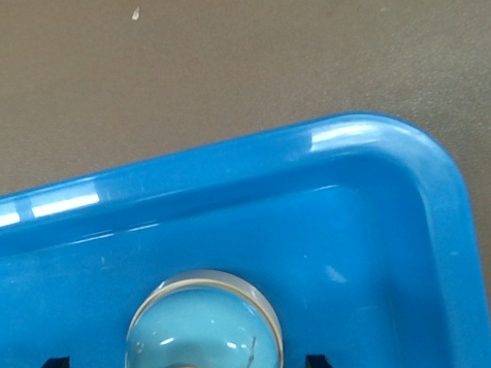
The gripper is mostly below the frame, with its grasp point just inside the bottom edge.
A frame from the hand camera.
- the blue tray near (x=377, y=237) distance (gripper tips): 3.6 inches.
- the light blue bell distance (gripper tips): 1.3 inches.
